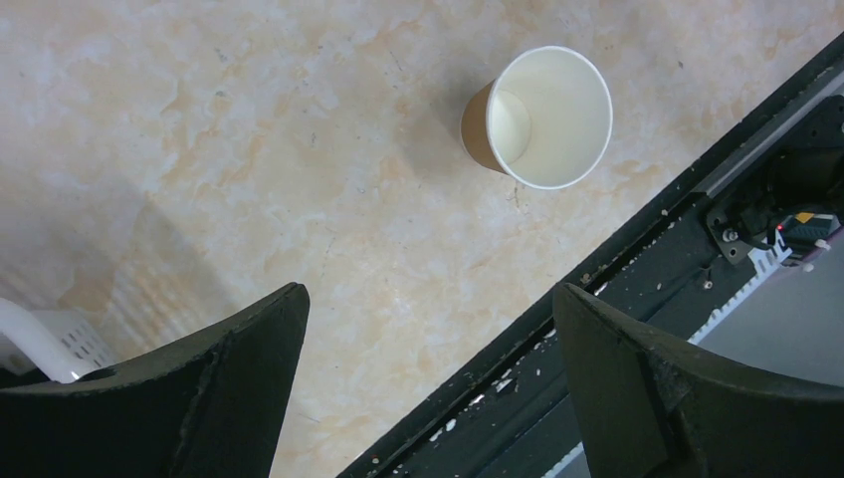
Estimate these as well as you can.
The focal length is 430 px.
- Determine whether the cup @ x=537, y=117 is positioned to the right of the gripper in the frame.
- Yes.
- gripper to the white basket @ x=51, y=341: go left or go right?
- Left.
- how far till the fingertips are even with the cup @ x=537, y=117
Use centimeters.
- 22.0 cm.
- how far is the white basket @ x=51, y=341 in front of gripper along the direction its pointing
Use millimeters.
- 14 mm.
